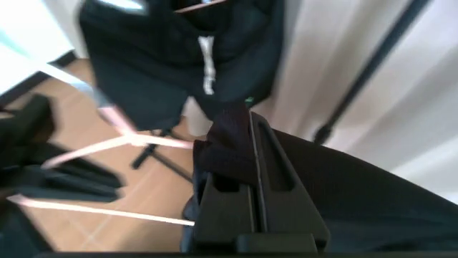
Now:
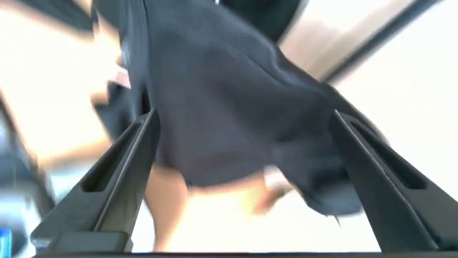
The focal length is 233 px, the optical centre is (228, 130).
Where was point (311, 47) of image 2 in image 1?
[313, 77]
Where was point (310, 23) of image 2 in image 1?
[303, 58]
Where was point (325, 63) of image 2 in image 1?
[334, 86]
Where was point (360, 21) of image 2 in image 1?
[351, 38]
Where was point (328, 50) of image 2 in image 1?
[331, 73]
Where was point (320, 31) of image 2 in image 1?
[316, 61]
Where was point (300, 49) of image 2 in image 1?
[303, 83]
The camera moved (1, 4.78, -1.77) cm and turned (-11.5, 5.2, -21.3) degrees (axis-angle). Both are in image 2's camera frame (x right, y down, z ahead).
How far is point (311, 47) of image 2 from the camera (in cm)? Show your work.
In image 1: (313, 77)
Lens distortion: small
Corrected for the turn = (313, 77) rotated by (11.5, -5.2, 21.3) degrees = (316, 61)
Shift in y = 61 - 47 = 14 px
Pixels from centre = 61 - 130 = -69 px
Depth = (focal length * move down - pixels from centre * move ahead) / shift = (233 * 4.78 - (-69) * (-1.77)) / 14 = (1113.74 - 122.13) / 14 = 991.61 / 14 = 70.8 cm
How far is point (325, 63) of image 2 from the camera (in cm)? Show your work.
In image 1: (334, 86)
Lens distortion: small
Corrected for the turn = (334, 86) rotated by (11.5, -5.2, 21.3) degrees = (331, 78)
Shift in y = 78 - 63 = 15 px
Pixels from centre = 78 - 130 = -52 px
Depth = (focal length * move down - pixels from centre * move ahead) / shift = (233 * 4.78 - (-52) * (-1.77)) / 15 = (1113.74 - 92.04) / 15 = 1021.7 / 15 = 68.1 cm
